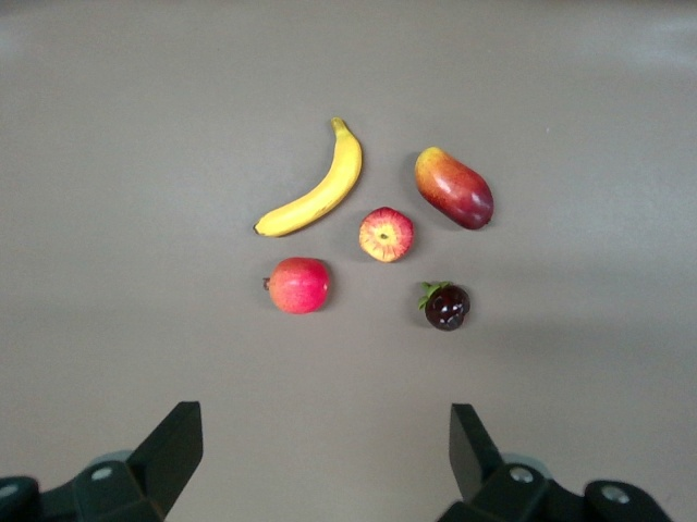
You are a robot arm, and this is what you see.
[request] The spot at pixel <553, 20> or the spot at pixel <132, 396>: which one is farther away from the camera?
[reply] the spot at pixel <132, 396>
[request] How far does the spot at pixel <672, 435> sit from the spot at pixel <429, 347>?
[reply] 34.6 cm
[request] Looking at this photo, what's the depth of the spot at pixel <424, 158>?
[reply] 53.4 cm
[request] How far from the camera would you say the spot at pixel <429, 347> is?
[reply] 59.4 cm
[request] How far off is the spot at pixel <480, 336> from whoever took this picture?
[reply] 58.5 cm
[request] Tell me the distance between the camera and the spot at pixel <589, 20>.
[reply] 53.6 cm
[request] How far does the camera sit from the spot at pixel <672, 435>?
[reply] 56.8 cm
